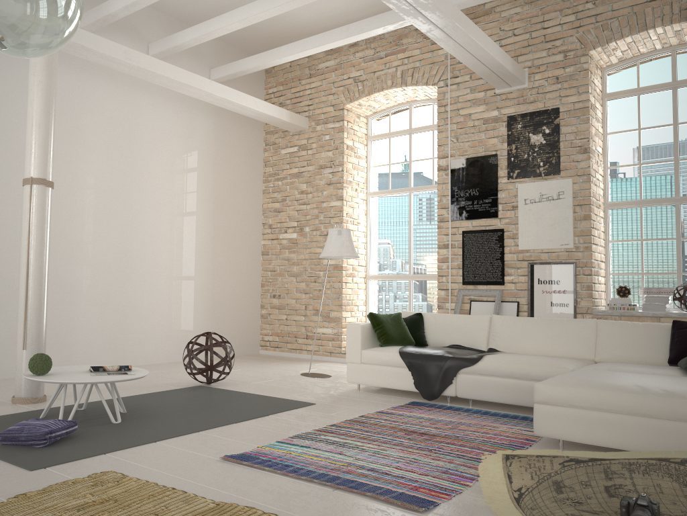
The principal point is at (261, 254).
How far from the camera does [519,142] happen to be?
7.12m

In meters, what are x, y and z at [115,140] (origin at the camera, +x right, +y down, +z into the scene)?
(-1.85, -1.44, 7.57)

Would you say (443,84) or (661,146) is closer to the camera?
(661,146)

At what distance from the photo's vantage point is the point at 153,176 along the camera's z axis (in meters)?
8.03

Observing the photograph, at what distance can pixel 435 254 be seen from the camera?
27.8 feet

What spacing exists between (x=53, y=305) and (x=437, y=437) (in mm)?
4591

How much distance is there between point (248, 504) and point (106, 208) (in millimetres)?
5348

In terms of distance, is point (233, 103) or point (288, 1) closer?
point (288, 1)

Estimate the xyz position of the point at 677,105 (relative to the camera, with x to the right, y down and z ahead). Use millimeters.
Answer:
(4656, -1666, 6691)

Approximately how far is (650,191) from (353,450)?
5.34m

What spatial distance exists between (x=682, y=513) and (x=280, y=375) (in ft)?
15.5

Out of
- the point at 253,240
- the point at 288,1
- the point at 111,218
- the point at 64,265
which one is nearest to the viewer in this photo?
the point at 288,1

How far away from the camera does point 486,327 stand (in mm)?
5963

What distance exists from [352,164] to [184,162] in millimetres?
2487

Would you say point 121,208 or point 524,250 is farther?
point 121,208

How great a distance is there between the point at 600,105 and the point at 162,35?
18.5 feet

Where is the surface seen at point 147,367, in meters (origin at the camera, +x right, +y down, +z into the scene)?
(-1.44, 1.42, 7.60)

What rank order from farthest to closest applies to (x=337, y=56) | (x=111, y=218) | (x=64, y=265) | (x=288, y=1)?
(x=337, y=56), (x=111, y=218), (x=64, y=265), (x=288, y=1)

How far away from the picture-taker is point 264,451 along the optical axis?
3643 mm

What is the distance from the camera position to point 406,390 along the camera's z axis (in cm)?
609

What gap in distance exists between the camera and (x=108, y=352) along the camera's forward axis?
7.41 metres

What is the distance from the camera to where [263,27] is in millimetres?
8628

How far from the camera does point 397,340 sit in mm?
6009
